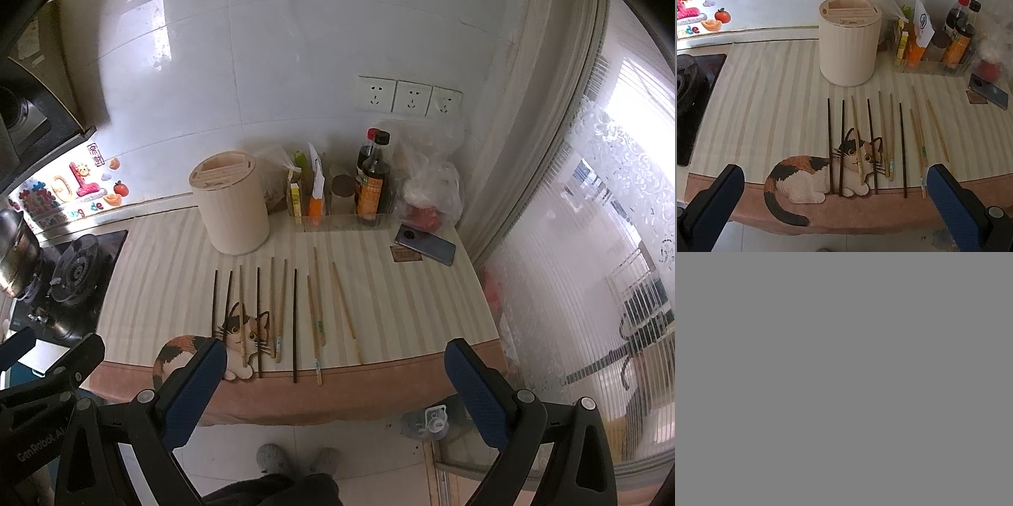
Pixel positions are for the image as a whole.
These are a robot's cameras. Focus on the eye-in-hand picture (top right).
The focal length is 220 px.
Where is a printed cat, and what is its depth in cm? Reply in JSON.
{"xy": [818, 173], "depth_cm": 43.4}
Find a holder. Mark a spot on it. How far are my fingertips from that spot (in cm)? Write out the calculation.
Where the fingertips would meet: pixel (836, 158), depth ≈ 13.1 cm
Holder: pixel (850, 44), depth ≈ 44.2 cm
Forward = object depth - fingertip depth = 44.2 - 13.1 = 31.1 cm
Right of the fingertips ≈ 2.9 cm
Down from the fingertips ≈ -15.1 cm
Total distance = √(forward² + right² + down²) = √(31.1² + 2.9² + (-15.1)²) = 34.7 cm
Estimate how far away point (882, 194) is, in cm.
40.9
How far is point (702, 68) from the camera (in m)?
0.594
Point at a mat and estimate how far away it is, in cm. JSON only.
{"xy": [769, 87], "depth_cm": 55.7}
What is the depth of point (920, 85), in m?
0.563
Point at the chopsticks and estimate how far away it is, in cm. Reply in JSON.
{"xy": [872, 144], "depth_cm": 47.0}
